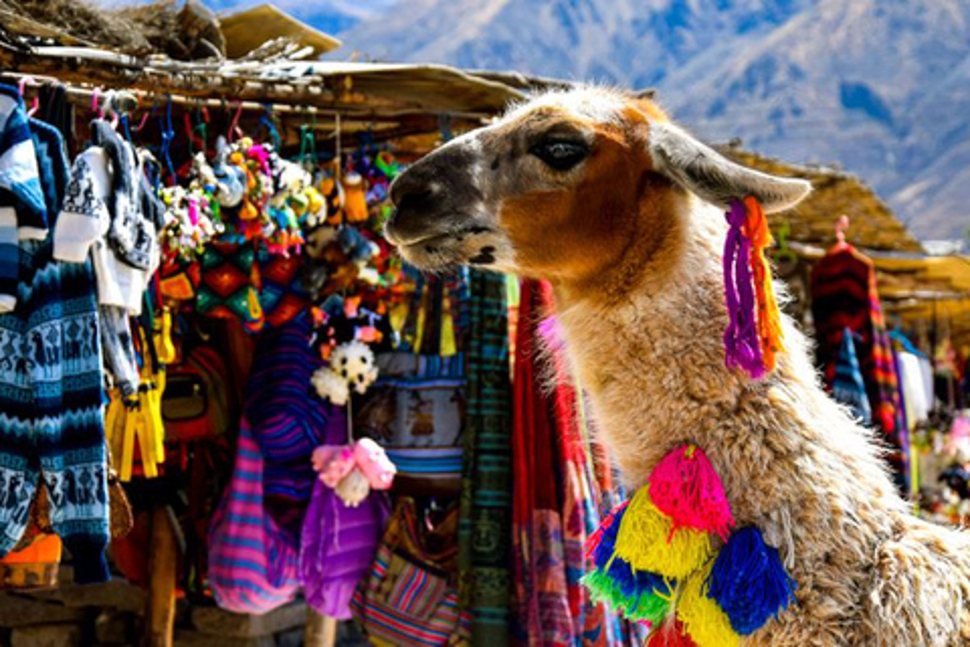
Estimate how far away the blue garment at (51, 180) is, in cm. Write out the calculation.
Edge pixels: (32, 117), (52, 228)
Physical span ≈ 29.6 cm
Span in the image = √((52 - 32)² + (228 - 117)²) = 113 px
Focal length ≈ 1060 px
Depth = focal length · physical span / span in the image = 1060 · 29.6 / 113 = 277.7 cm
